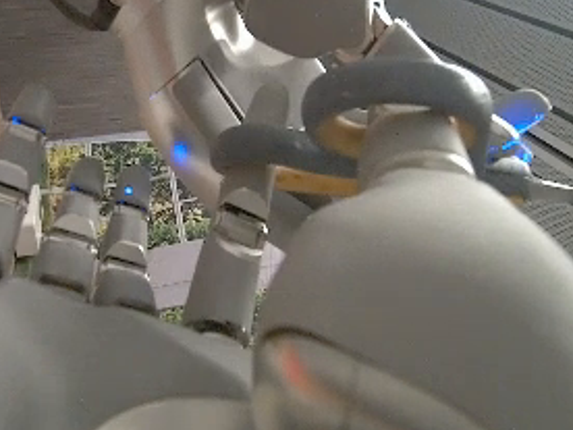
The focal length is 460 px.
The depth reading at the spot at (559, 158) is 5.1 ft.
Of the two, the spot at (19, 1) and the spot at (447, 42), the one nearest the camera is the spot at (19, 1).
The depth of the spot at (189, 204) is 3.2 ft.
